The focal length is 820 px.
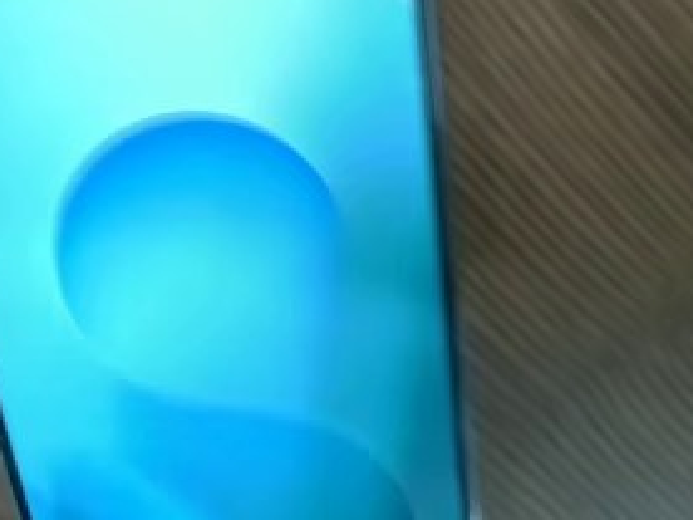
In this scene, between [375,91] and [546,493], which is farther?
[546,493]

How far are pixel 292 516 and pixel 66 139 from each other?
6.6 cm

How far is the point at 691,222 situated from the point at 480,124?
38 mm

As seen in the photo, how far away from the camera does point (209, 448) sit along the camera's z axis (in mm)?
124

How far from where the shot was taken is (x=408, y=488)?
12.9 centimetres

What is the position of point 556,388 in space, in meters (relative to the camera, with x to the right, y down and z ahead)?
(0.035, 0.021, 0.133)

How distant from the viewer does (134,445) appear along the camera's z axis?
4.87 inches

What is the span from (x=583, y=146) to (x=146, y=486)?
8.5 cm

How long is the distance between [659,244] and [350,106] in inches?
2.15

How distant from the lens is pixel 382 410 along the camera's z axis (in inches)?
4.93

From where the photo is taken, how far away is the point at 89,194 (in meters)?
0.114

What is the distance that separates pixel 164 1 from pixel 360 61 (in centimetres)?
2.7

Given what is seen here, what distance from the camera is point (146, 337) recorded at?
11.9cm

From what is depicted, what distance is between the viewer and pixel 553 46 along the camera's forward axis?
0.119m

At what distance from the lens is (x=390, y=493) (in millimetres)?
129

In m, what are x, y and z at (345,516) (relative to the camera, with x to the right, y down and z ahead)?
(0.000, 0.041, 0.129)

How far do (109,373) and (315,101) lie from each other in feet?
0.163

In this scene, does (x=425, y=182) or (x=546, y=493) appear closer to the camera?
(x=425, y=182)

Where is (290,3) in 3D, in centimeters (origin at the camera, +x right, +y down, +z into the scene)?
(-0.8, -3.4, 11.0)

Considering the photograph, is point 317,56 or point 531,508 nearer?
point 317,56

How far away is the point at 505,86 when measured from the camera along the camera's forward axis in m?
0.120
